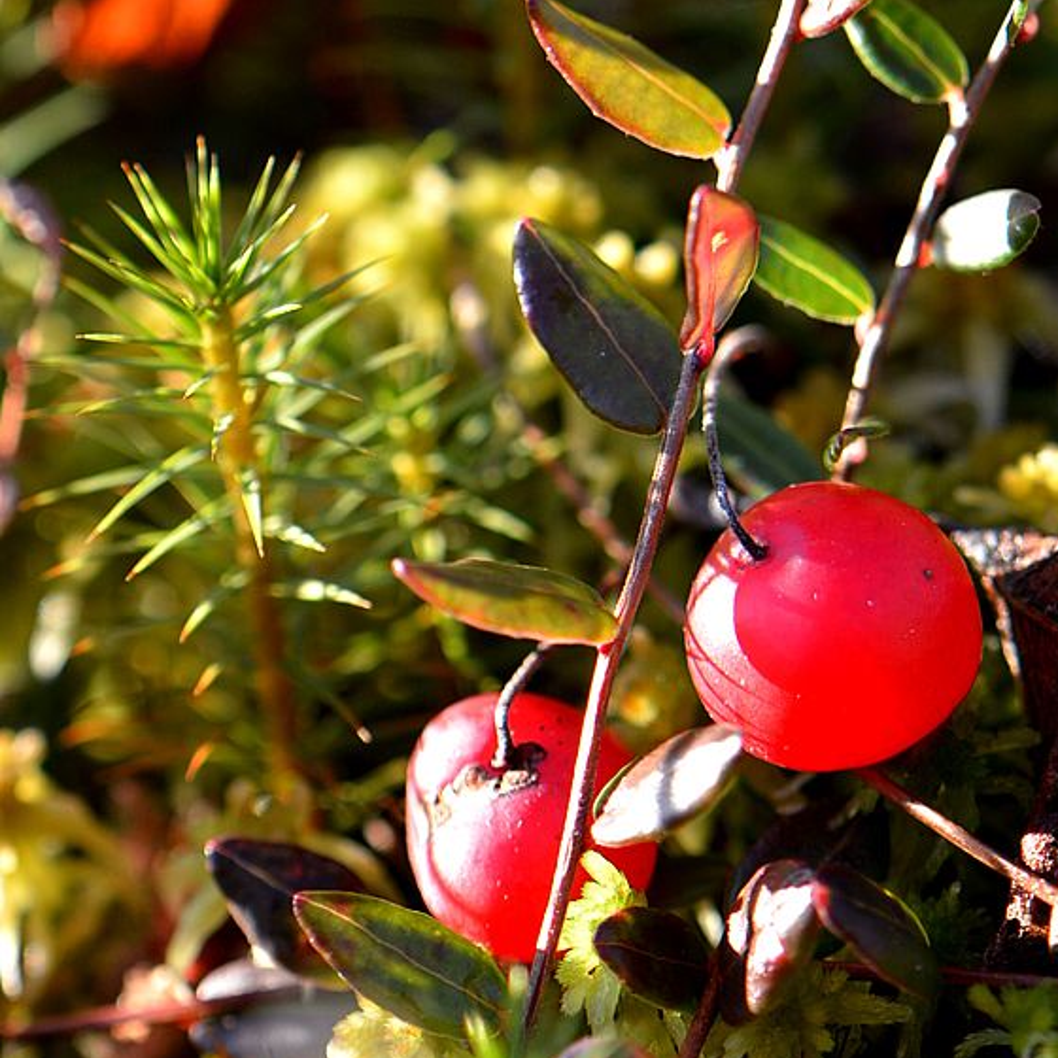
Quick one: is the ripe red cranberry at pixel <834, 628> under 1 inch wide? Yes.
